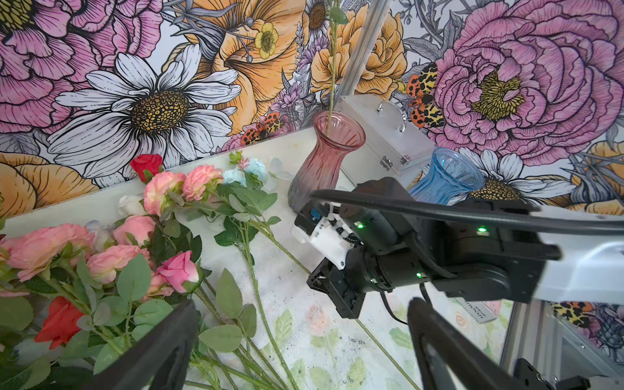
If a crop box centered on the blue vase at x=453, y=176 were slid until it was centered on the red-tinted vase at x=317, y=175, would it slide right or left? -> Left
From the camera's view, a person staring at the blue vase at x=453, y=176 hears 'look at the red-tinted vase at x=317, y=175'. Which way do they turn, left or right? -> Left
